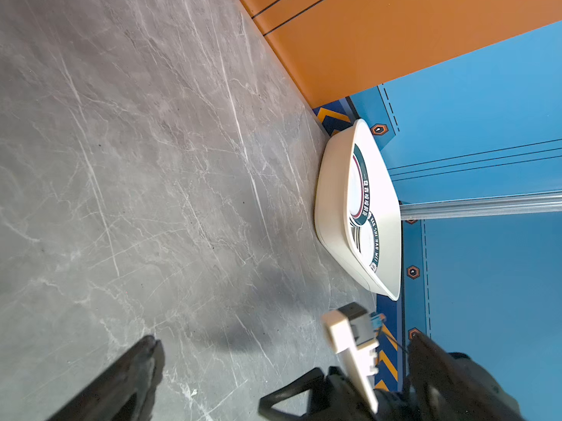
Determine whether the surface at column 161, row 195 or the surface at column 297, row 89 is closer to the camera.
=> The surface at column 161, row 195.
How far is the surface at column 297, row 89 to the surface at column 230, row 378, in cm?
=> Roughly 50.6 centimetres.
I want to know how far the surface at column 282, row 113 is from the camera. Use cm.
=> Roughly 49.3 centimetres.
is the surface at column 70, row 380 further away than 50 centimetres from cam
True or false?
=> False.
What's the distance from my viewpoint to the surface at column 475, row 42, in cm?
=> Roughly 43.8 centimetres.
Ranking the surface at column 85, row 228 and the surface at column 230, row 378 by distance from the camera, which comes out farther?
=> The surface at column 230, row 378.
